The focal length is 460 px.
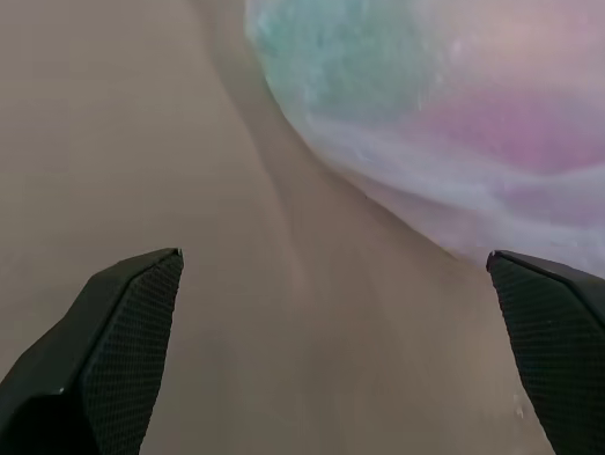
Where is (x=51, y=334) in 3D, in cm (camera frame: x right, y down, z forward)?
(-3.6, 1.5, 6.3)

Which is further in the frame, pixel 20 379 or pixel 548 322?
pixel 548 322

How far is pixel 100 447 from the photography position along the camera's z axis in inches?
2.43

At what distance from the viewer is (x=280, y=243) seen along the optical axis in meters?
0.155

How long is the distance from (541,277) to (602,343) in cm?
1.7

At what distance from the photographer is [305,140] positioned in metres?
0.181

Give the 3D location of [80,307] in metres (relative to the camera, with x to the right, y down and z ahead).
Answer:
(-0.034, 0.012, 0.068)

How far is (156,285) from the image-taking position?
0.085 meters

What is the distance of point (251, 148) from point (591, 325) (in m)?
0.132

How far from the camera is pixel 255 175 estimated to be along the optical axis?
0.168 metres

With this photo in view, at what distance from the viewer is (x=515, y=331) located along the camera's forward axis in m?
0.090

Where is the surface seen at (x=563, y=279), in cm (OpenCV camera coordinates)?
(4.4, 0.9, 7.6)

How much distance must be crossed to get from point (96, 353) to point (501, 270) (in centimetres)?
7.9

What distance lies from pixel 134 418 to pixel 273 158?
11.9 centimetres

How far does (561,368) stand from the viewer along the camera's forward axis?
7.3 cm

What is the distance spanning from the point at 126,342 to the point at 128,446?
16 millimetres

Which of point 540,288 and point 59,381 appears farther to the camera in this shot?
point 540,288

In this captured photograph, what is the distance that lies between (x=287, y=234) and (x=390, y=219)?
41 millimetres

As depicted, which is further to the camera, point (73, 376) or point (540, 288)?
point (540, 288)

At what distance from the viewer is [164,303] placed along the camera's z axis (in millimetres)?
92

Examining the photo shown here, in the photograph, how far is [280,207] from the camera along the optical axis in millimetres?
165
